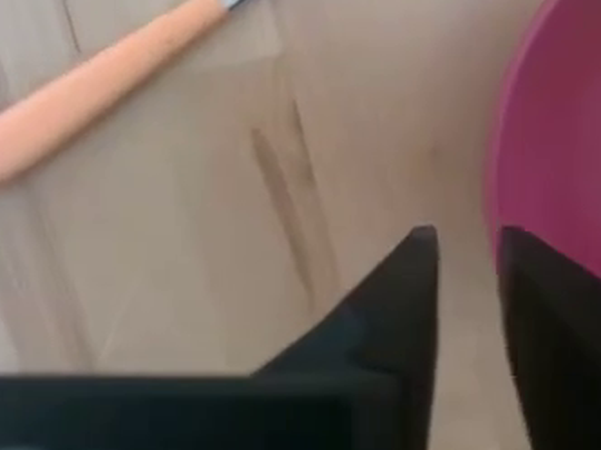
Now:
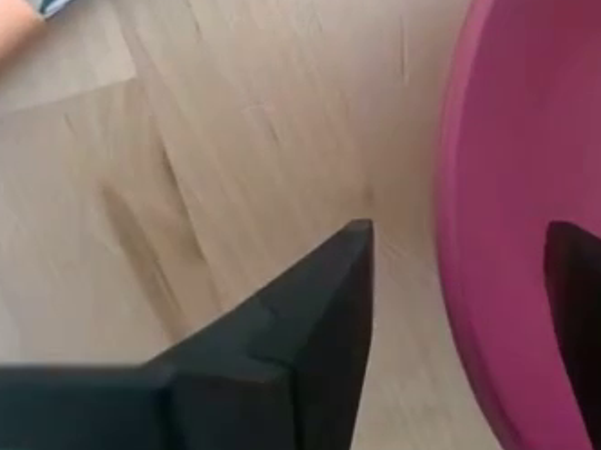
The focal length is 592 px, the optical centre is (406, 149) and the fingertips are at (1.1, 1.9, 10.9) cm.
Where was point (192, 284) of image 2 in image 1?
[306, 201]
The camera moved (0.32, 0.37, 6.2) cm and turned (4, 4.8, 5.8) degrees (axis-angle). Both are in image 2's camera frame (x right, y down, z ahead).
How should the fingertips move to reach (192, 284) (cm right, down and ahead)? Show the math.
In image 1: (306, 201)
Lens distortion: small
Without the rotation = (306, 201) rotated by (-4, -4.8, -5.8) degrees = (261, 257)
Parallax in x = 261 − 192 = 69 px
Pixels from centre = 261 − 406 = -145 px
Depth = (focal length × move right − pixels from centre × move ahead) ÷ parallax = (592 × 0.32 − (-145) × 6.2) ÷ 69 = (189.44 − (-899)) ÷ 69 = 1088.44 ÷ 69 = 15.8 cm
Right of the camera = (x − centre x) × depth ÷ focal length = (192 − 406) × 15.8 ÷ 592 = -5.7 cm
Down from the camera = (y − centre y) × depth ÷ focal length = (284 − 149) × 15.8 ÷ 592 = 3.6 cm
Offset = (right, down, depth) − fingertips = (-5.7, 3.6, 15.8) − (1.1, 1.9, 10.9) = (-6.8, 1.7, 4.9) cm
Between the fingers? no
